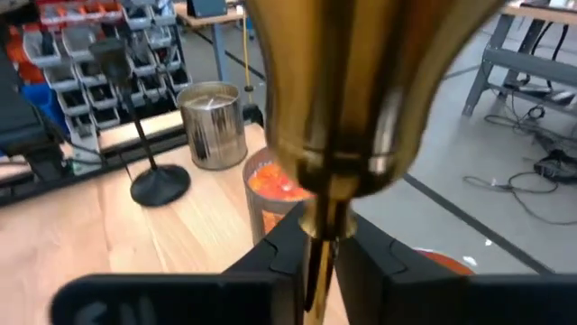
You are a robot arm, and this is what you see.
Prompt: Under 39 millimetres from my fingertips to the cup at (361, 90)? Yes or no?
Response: No

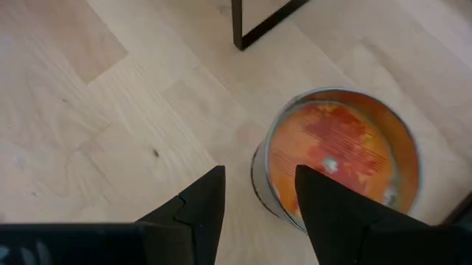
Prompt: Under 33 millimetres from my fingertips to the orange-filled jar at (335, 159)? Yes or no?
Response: No

